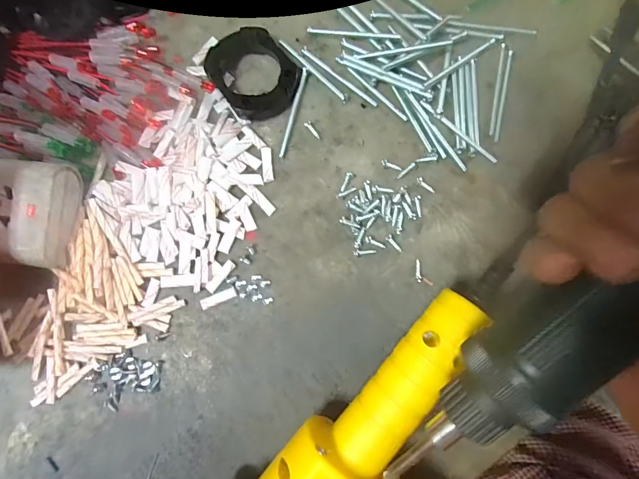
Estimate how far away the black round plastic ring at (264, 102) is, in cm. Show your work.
Opposite edges: (221, 39), (283, 112)
Real span ≈ 6.2 cm
Apparent span = √((283 − 221)² + (112 − 39)²) = 96 px
Focal length ≈ 350 px
Distance from the camera = focal length × real span / apparent span = 350 × 6.2 / 96 = 22.6 cm
